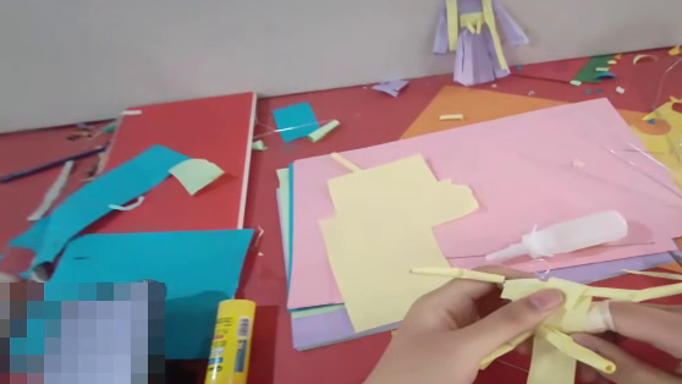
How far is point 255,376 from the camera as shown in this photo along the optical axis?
271 mm

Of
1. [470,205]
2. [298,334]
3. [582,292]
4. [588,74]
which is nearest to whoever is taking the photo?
[582,292]

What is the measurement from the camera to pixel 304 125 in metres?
0.480

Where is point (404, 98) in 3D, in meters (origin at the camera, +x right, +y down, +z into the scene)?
(0.074, -0.134, 0.465)

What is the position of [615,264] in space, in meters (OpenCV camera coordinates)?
(0.194, 0.063, 0.231)

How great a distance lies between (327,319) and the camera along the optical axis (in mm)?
279

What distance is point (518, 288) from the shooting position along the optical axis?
0.172 m

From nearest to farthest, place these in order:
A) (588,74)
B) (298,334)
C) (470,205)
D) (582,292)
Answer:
(582,292)
(298,334)
(470,205)
(588,74)

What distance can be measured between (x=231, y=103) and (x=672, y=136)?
464 millimetres

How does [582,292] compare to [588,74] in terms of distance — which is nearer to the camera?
[582,292]

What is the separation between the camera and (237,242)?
373mm

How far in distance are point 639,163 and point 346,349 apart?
12.41 inches

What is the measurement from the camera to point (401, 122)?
1.424ft

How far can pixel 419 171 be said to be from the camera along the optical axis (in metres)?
0.362

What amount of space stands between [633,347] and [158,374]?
298 millimetres

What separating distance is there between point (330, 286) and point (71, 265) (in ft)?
0.798

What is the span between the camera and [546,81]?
1.351 ft

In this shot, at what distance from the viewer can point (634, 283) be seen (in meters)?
0.220

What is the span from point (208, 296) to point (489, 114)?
0.342m

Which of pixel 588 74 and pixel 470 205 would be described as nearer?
pixel 470 205

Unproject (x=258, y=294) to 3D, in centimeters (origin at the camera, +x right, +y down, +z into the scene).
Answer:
(-6.8, 11.1, 32.9)

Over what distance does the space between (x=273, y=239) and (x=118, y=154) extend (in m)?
0.239
